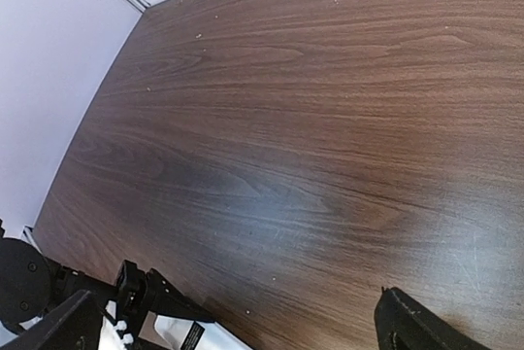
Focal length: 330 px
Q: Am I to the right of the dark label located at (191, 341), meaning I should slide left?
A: yes
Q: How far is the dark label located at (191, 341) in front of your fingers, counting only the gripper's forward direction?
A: 116 millimetres
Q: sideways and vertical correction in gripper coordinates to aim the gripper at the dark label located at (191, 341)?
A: left by 44 millimetres / down by 213 millimetres
